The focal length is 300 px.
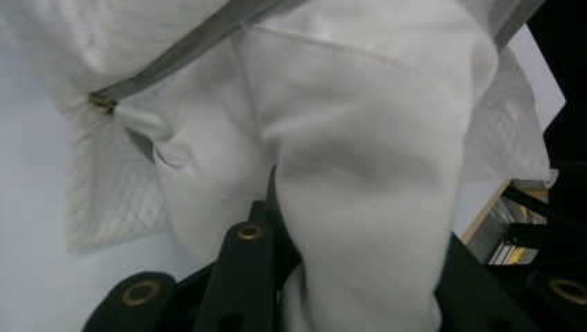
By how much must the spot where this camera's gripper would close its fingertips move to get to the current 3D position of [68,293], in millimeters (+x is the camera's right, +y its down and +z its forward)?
(-119, 54, 31)

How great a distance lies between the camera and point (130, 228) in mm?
156

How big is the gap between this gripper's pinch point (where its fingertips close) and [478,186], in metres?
0.229

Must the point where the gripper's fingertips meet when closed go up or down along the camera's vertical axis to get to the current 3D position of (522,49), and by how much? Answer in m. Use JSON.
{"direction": "up", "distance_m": 0.133}

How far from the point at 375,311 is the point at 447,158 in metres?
0.035

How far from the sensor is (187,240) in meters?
0.157

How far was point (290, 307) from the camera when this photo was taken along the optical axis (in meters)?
0.070

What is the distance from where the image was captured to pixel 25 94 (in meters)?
0.143

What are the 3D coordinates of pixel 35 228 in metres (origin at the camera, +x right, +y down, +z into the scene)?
(-0.122, 0.030, 0.141)

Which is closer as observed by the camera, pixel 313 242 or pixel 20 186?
pixel 313 242

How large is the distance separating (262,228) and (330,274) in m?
0.022

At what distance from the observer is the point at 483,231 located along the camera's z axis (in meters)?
1.306

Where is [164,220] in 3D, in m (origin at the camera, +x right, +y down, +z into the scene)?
(-0.070, 0.030, 0.163)

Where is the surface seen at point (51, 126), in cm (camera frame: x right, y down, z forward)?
(-11.8, -1.9, 14.5)

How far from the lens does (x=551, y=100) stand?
1.101ft

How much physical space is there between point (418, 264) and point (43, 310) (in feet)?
0.558

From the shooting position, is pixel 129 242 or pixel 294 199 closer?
pixel 294 199

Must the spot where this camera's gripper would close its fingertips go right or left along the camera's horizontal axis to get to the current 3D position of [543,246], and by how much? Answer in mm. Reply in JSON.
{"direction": "right", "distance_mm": 963}

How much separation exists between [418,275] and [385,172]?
0.072 ft

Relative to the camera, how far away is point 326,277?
0.068 meters

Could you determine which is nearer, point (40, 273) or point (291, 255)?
point (291, 255)

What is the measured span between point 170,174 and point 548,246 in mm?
1471

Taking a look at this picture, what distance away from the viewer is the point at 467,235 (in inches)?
10.55

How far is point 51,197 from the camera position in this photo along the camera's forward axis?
144mm

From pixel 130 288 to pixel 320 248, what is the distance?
0.042 meters
